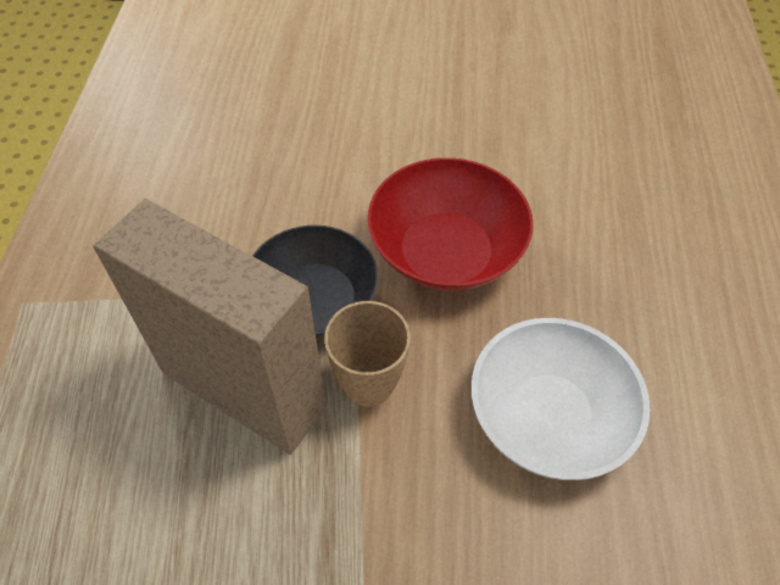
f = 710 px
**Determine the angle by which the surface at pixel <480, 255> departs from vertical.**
90°.

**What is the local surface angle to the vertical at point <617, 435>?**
49°.

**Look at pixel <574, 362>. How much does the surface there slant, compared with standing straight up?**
56°.

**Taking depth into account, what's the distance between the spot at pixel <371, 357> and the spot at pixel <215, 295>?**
181 millimetres.

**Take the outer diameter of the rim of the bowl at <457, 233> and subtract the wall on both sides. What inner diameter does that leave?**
131 millimetres.

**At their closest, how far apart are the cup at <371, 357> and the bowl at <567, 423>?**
50 millimetres.

